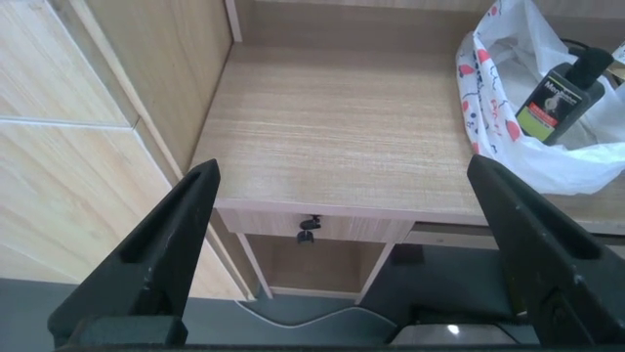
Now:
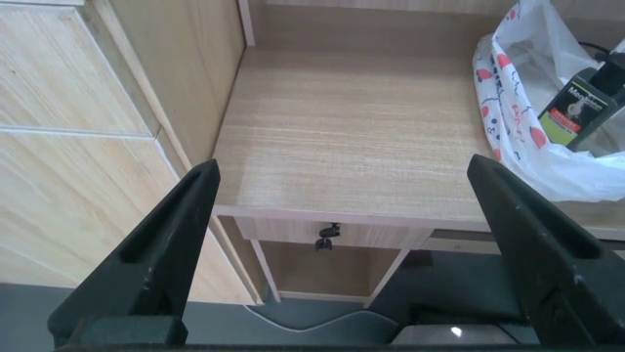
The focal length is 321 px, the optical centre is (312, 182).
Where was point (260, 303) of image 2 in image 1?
[251, 299]
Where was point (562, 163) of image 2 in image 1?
[534, 156]
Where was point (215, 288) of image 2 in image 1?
[205, 283]
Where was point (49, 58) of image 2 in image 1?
[23, 47]
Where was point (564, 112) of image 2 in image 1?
[542, 107]
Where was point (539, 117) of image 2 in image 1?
[518, 112]
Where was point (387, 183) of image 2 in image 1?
[366, 175]
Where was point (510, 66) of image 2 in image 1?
[489, 61]
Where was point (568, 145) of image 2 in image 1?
[546, 139]
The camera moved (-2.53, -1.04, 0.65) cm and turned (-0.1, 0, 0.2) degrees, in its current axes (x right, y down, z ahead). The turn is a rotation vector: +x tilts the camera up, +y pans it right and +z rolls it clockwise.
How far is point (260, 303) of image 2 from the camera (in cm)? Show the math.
Same point in image 1: (251, 299)
Lens distortion: small
With the camera's turn undone = (251, 299) rotated by (0.1, 0, -0.2) degrees = (251, 299)
Parallax in x = 251 − 260 = -9 px, too small to triangulate
Estimated depth ≈ 96.9 cm
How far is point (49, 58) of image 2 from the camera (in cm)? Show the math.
Same point in image 1: (23, 47)
Lens distortion: small
With the camera's turn undone = (23, 47) rotated by (0.1, 0, -0.2) degrees = (22, 47)
Parallax in x = 22 − 49 = -27 px
Pixels from centre = 22 − 312 = -290 px
Depth = (focal length × move right − pixels from centre × move ahead) / parallax = (321 × (-2.53) − (-290) × 0.65) / (-27) = (-812.13 − (-188.5)) / (-27) = -623.63 / (-27) = 23.1 cm
